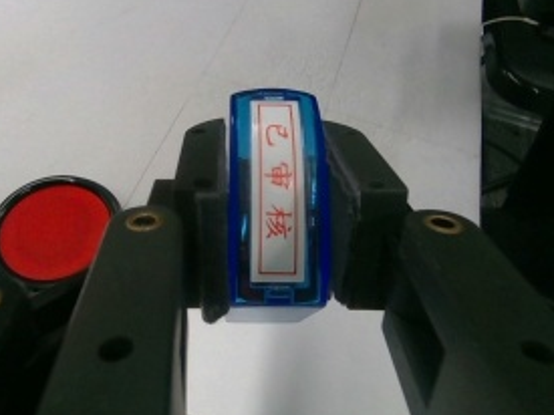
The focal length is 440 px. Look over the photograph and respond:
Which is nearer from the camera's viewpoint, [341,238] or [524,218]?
[341,238]

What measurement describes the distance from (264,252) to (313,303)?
0.016m

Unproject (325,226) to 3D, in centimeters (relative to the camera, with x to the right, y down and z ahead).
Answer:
(1.1, 0.4, 10.1)

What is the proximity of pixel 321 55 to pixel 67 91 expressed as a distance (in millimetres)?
190

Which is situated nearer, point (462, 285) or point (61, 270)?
point (462, 285)

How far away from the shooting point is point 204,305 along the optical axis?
0.095 m

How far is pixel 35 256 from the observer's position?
20.6 cm

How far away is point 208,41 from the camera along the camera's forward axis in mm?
333

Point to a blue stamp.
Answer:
(279, 210)

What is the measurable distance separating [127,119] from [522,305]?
26.1 centimetres

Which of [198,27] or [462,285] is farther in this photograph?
[198,27]

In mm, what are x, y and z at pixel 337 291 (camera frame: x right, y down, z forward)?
(13, 18, 98)

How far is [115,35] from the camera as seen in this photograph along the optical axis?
32.2 centimetres

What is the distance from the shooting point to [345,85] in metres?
0.326

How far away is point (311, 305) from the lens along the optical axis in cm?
10.0

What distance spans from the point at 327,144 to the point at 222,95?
0.210 m

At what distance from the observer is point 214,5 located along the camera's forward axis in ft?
1.181

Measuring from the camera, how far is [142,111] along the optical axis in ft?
0.931
